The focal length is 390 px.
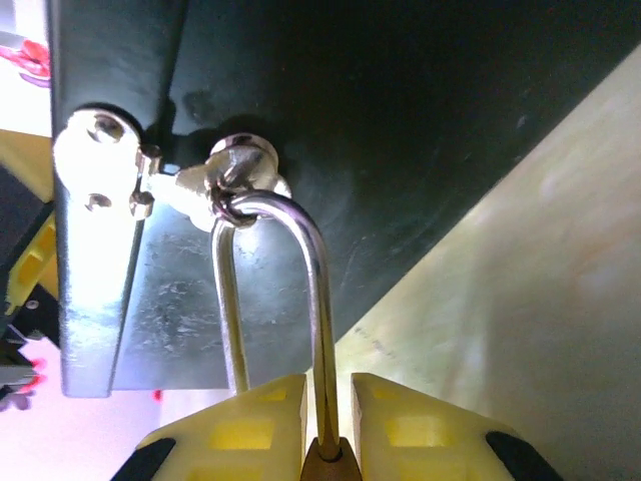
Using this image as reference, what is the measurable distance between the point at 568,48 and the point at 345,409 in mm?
115

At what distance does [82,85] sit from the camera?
58 millimetres

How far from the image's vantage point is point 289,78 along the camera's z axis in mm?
64

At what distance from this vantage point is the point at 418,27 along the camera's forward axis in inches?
2.39

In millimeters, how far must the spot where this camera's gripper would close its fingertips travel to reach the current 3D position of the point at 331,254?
34

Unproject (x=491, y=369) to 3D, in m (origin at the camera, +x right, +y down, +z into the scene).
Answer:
(0.036, 0.027, 0.083)

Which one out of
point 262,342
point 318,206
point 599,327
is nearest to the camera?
point 599,327

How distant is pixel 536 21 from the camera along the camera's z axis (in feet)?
0.203

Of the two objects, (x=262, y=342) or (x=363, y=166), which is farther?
(x=262, y=342)

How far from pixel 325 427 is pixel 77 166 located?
68 mm

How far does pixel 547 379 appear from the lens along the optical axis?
72mm

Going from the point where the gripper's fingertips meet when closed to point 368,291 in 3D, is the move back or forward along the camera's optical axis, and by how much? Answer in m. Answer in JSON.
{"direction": "forward", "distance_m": 0.025}

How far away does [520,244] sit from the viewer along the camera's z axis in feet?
0.266

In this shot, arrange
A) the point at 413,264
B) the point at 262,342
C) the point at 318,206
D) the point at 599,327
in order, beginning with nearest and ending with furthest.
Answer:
1. the point at 599,327
2. the point at 318,206
3. the point at 413,264
4. the point at 262,342

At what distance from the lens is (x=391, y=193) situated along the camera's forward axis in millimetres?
87

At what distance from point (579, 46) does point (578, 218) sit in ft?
0.098

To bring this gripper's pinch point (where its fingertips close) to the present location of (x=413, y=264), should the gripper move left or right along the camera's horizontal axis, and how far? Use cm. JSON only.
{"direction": "right", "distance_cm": 2.3}

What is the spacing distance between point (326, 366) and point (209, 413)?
0.078 feet

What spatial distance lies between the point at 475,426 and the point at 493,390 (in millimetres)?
19

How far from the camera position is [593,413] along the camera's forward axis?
0.210 feet

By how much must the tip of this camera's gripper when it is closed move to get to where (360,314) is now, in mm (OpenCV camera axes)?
(10, -13, 35)

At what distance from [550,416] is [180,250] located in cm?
8.5

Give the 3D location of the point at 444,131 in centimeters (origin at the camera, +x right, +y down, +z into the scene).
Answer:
(2.4, -2.1, 7.6)

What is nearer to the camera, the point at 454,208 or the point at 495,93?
the point at 495,93

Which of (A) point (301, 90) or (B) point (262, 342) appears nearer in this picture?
(A) point (301, 90)

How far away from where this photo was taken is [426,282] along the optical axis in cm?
10.5

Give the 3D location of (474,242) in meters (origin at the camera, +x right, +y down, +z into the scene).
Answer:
(0.036, 0.000, 0.092)
